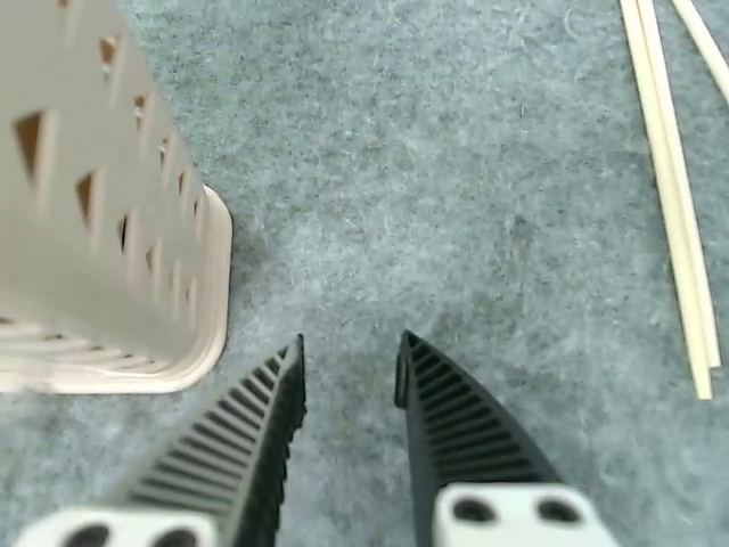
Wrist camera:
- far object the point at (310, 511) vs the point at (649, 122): point at (649, 122)
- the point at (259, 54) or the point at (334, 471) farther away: point at (259, 54)
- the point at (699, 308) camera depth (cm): 17
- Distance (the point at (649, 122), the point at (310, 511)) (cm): 17
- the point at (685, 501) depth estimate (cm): 15
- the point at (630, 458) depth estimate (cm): 16
